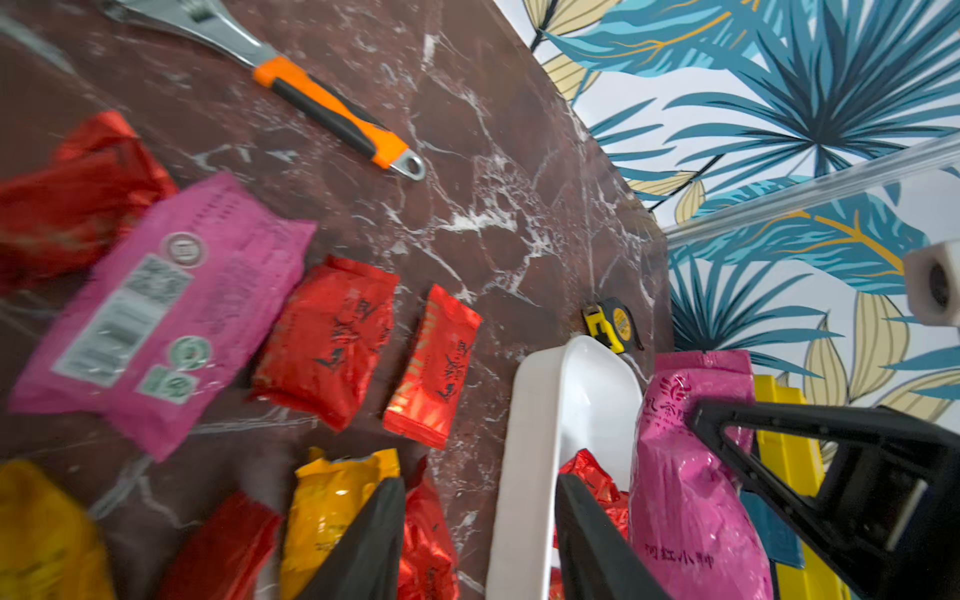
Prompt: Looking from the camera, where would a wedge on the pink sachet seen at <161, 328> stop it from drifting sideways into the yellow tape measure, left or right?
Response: right

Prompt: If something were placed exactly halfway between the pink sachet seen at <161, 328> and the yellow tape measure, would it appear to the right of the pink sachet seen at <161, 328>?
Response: yes

